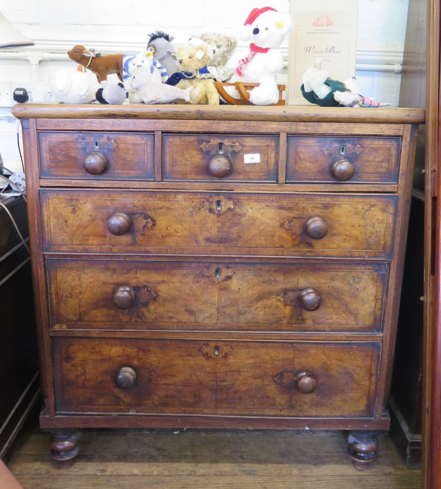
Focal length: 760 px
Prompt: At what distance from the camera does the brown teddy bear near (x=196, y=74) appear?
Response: Somewhere near 2.21 meters.

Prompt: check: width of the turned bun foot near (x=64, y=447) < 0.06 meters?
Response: no

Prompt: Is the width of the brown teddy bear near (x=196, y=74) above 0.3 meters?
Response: no

